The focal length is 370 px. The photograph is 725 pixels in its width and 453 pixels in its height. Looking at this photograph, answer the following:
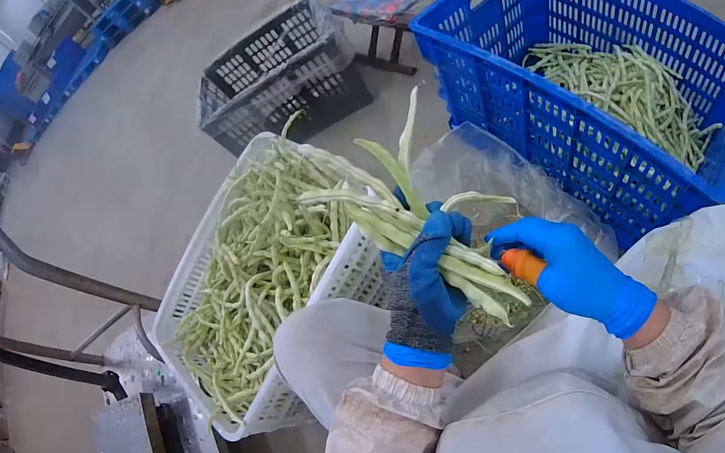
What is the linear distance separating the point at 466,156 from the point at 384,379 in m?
0.586

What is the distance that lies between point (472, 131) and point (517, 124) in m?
0.132

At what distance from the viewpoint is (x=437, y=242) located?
0.320m

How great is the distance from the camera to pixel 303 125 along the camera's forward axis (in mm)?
1281

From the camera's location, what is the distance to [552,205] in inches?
28.08

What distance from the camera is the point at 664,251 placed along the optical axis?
13.89 inches

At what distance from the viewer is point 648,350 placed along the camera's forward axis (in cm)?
22.8

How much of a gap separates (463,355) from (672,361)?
0.682 meters

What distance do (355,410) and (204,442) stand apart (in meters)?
0.819

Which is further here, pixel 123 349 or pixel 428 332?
pixel 123 349

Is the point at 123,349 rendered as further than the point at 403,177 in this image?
Yes

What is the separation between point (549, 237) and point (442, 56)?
1.868 feet

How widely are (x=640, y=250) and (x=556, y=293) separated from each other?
0.865ft

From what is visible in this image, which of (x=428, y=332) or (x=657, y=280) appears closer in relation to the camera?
(x=428, y=332)

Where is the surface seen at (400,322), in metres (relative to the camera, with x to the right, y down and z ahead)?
(0.033, 0.086, 0.322)

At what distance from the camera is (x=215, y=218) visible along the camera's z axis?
34.57 inches

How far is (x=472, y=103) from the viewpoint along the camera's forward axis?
0.803 meters

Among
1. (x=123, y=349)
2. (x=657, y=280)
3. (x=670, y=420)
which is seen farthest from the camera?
(x=123, y=349)

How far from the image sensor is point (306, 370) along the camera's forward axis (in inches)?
18.07

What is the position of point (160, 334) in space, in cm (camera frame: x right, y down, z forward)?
(-56.0, 27.4, 85.6)

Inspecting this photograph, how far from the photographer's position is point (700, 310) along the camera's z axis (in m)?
0.202

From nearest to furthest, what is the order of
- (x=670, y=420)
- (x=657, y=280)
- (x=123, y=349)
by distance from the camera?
(x=670, y=420)
(x=657, y=280)
(x=123, y=349)

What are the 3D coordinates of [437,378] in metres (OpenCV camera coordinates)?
(0.068, 0.145, 0.324)
